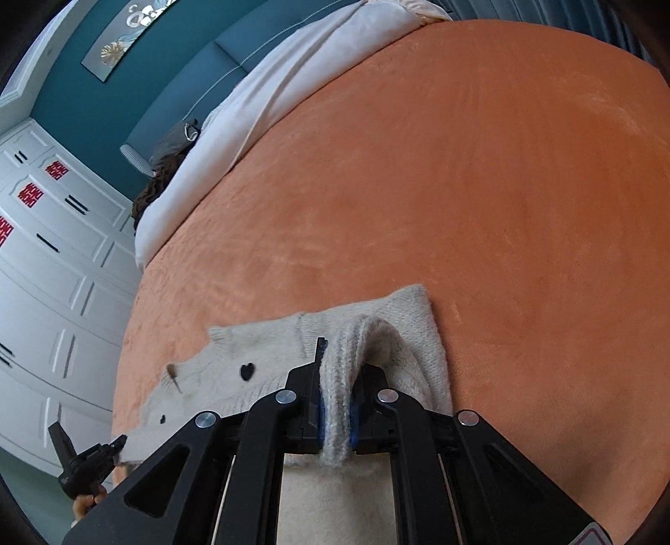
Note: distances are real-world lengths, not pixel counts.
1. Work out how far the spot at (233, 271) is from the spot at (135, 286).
160.2 centimetres
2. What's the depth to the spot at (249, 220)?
41.5 centimetres
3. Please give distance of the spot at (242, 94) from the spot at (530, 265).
96.0 centimetres
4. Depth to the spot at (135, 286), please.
139.9 centimetres
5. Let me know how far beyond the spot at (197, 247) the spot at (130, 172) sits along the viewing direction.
83.3 centimetres
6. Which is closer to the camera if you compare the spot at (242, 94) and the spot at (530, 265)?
the spot at (530, 265)
